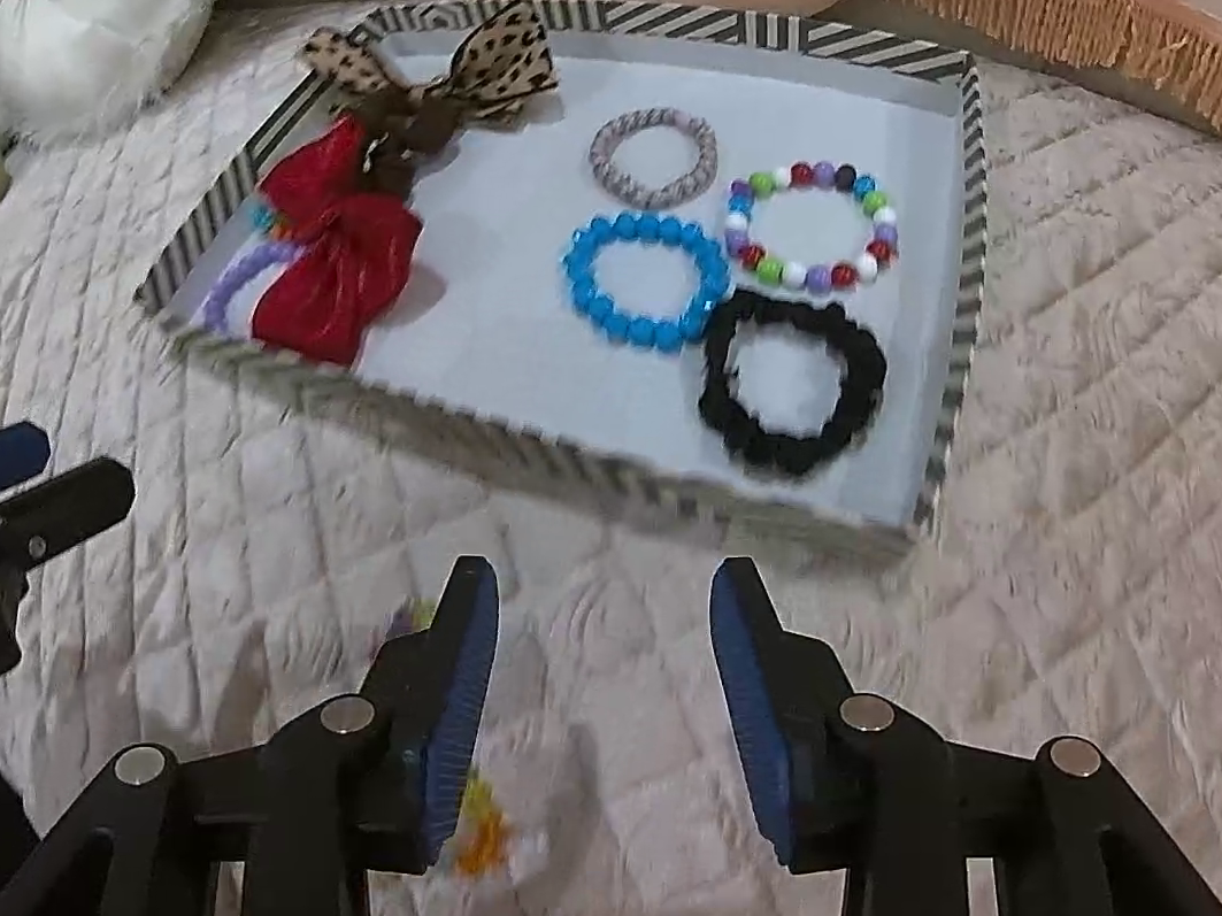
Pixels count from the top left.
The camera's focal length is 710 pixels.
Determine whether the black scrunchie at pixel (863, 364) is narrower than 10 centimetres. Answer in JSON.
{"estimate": true}
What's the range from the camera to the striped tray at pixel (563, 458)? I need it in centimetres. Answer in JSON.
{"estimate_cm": 20.9}
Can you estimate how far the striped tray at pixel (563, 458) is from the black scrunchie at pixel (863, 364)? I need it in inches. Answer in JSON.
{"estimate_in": 3.9}
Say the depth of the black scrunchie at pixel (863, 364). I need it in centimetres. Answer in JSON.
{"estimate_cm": 21.4}
